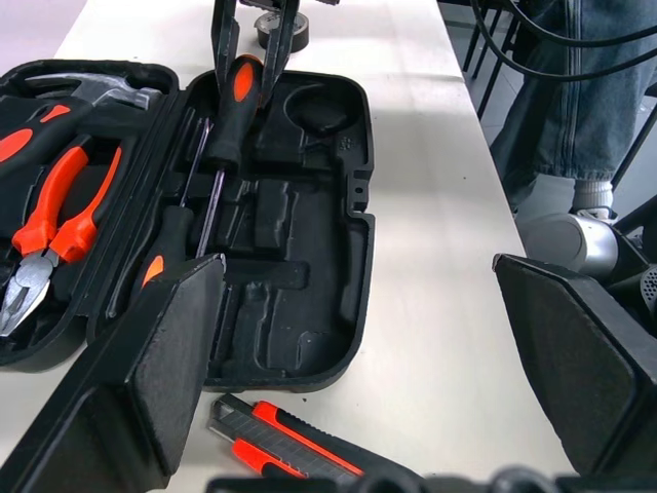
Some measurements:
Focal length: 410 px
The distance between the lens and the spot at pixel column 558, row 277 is 78 mm.
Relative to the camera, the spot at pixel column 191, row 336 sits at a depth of 81 mm.
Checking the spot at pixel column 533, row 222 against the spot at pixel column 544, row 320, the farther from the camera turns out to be the spot at pixel column 533, row 222.
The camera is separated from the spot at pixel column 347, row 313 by 211 mm.
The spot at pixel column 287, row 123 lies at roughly 289 mm from the camera.
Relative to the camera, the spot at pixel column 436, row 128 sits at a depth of 325 mm.
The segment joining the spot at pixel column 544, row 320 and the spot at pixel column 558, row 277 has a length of 10 mm.
